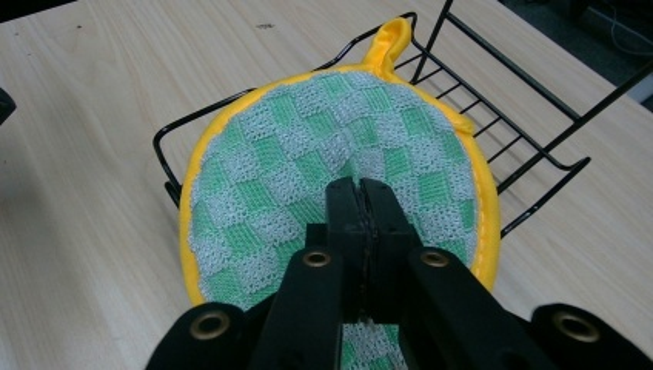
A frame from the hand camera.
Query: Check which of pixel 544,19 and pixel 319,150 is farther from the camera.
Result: pixel 544,19
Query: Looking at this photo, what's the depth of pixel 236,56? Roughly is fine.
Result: roughly 27 cm
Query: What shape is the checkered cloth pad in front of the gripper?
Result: It is round, with a small loop sticking out at the top.
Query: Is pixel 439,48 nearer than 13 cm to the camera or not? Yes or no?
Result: no
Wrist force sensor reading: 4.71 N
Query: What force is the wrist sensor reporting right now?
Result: The wrist force sensor reads 4.71 N.
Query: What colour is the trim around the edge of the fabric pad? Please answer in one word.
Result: Yellow
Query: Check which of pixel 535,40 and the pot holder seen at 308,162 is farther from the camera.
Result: pixel 535,40
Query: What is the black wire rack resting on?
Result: A wooden-looking table
